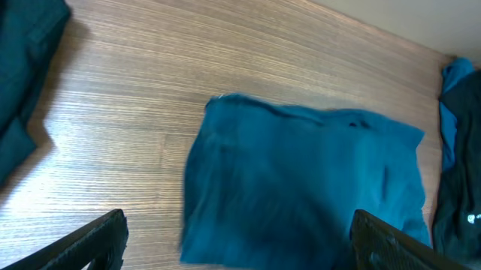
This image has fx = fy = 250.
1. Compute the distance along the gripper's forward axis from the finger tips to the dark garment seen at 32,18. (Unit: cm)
Roughly 19.6 cm.
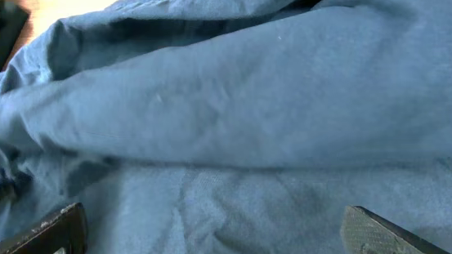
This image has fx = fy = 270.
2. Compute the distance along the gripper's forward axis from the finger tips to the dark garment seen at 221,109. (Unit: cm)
Roughly 5.2 cm.
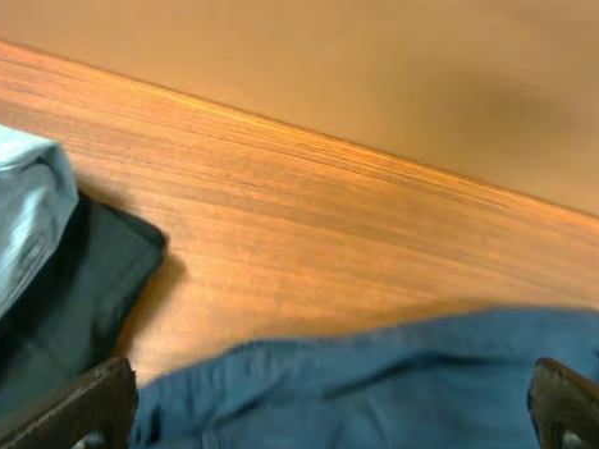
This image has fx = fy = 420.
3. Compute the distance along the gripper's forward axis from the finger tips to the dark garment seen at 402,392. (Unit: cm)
Roughly 14.7 cm.
